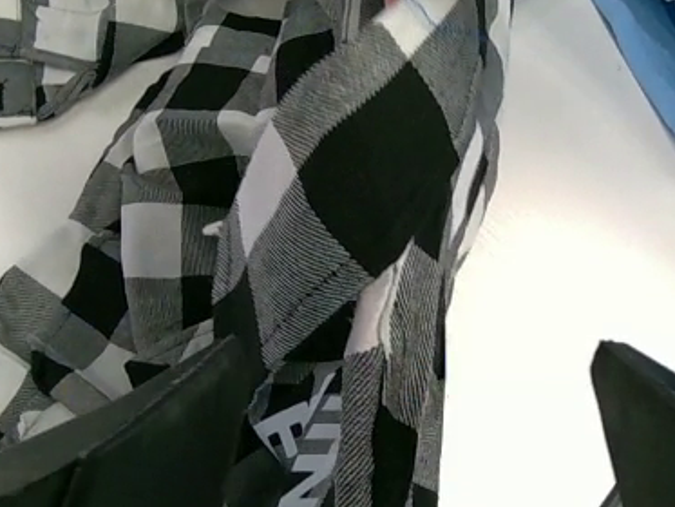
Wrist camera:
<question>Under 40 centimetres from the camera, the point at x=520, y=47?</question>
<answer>Nope.</answer>
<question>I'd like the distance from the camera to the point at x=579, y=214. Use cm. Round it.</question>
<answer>49 centimetres.</answer>
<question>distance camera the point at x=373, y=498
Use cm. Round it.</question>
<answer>15 centimetres.</answer>
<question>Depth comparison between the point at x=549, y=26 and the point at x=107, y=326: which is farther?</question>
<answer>The point at x=549, y=26.</answer>
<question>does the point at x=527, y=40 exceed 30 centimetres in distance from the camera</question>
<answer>Yep.</answer>
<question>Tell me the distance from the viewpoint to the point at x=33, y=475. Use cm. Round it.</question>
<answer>8 centimetres.</answer>
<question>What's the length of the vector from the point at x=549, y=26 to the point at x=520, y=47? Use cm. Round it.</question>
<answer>4 centimetres.</answer>
